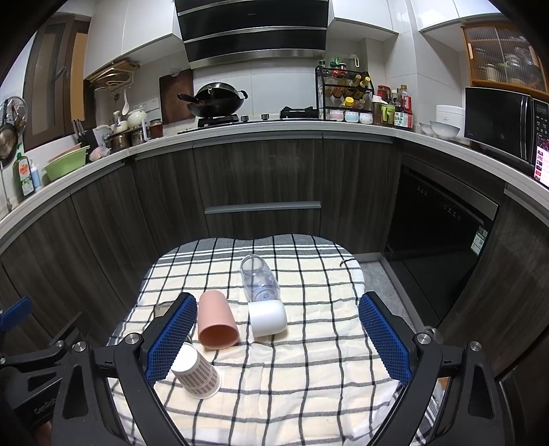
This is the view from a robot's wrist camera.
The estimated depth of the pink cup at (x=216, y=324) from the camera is 31.9 centimetres.
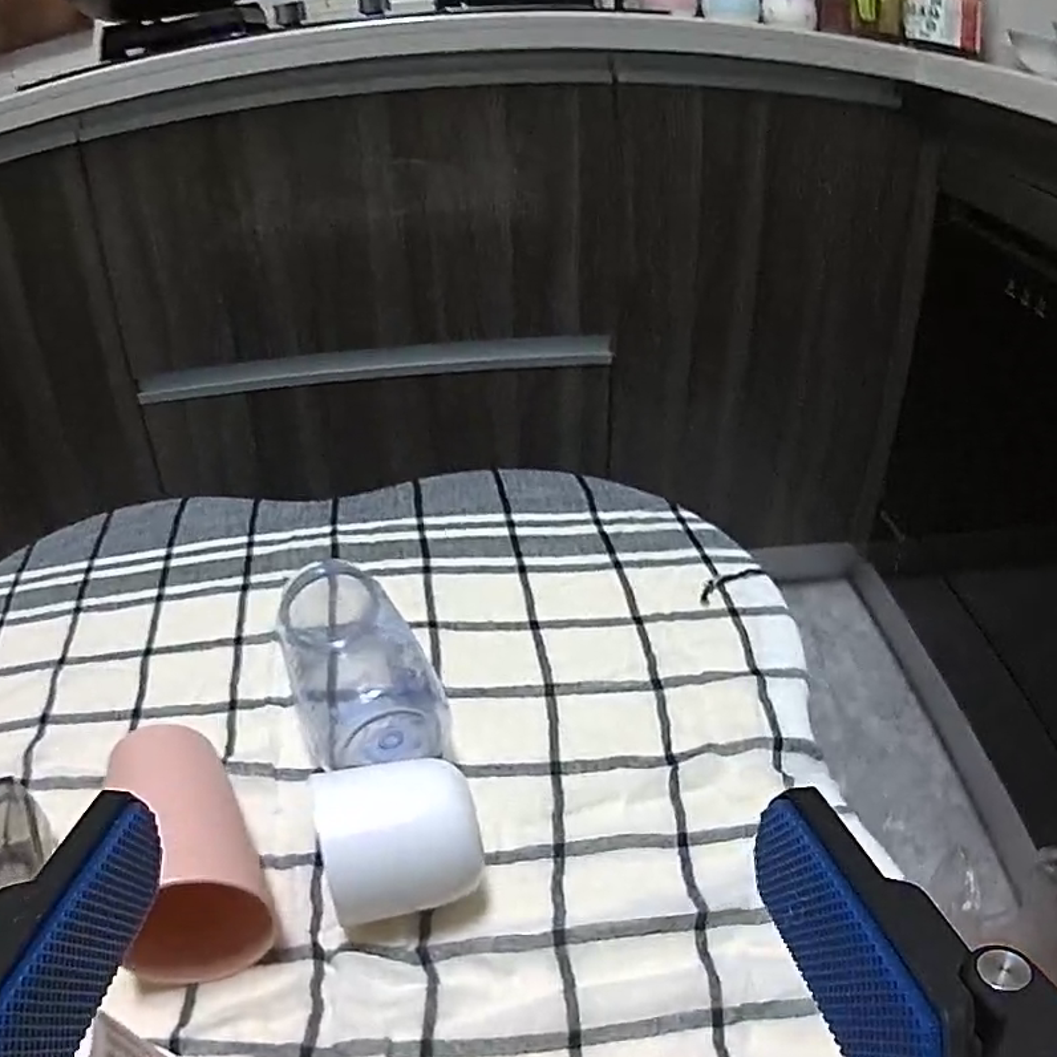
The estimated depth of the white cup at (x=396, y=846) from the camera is 31.1 centimetres.
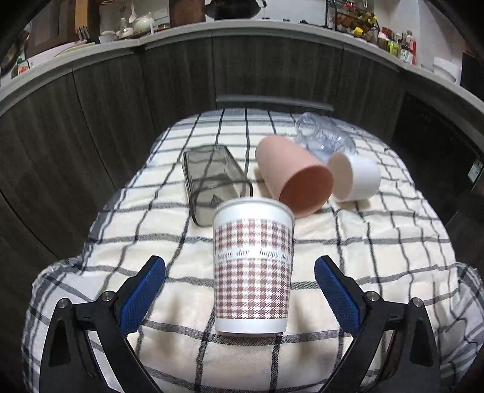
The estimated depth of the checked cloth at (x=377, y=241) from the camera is 18.5 centimetres.
